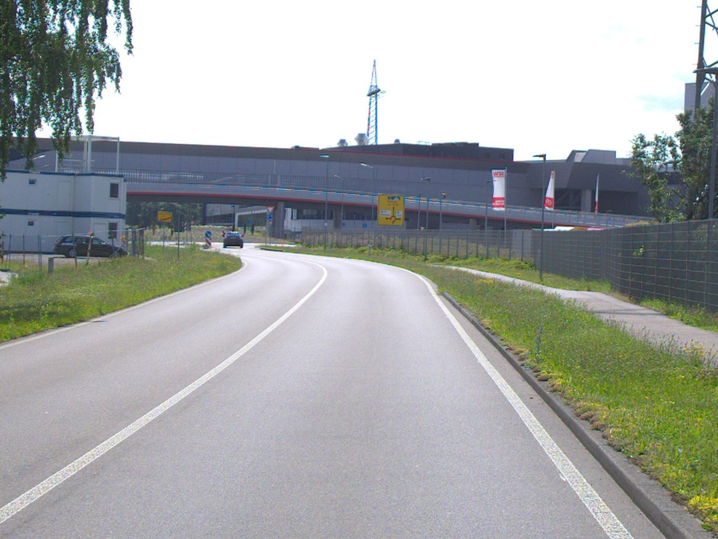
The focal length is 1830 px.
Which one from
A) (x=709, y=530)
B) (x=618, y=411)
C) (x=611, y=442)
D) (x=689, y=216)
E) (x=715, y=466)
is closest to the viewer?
(x=709, y=530)

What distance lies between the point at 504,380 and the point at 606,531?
993 centimetres

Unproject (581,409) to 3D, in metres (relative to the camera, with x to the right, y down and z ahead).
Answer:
(1.83, 1.15, 15.04)

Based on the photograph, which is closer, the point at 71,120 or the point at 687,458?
the point at 687,458

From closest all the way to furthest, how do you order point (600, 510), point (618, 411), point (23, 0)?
1. point (600, 510)
2. point (618, 411)
3. point (23, 0)

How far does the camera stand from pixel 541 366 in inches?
779

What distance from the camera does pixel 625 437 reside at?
1256cm

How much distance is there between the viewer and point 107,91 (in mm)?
42069

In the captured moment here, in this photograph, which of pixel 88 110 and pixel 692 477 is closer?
pixel 692 477

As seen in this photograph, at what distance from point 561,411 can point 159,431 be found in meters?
3.70

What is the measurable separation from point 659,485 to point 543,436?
3.44 meters

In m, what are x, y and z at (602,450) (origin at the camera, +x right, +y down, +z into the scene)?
(1.71, 1.25, 12.81)

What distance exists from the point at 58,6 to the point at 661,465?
87.3 feet

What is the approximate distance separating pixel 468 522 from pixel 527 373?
411 inches

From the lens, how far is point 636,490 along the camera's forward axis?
10830 millimetres

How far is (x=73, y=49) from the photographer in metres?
39.2

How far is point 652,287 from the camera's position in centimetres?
4660

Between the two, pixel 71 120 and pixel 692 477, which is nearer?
pixel 692 477

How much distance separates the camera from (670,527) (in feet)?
31.5

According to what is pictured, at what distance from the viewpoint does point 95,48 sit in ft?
129

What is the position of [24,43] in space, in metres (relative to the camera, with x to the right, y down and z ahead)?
(-7.23, -4.86, 39.49)

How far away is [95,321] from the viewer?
31.3 metres

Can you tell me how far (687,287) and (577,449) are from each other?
91.0 feet
